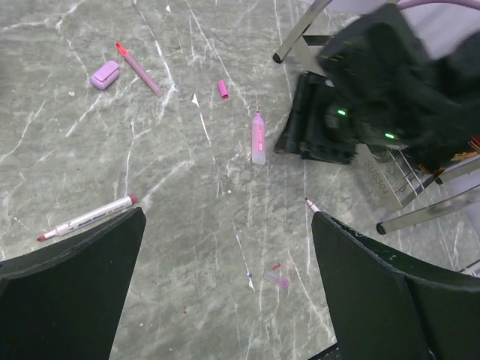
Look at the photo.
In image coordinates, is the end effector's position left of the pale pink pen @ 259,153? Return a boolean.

true

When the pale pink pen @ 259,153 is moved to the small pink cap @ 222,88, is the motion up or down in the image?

up

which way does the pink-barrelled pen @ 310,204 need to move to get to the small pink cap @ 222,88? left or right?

left

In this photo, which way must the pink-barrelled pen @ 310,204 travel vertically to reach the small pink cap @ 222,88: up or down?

up

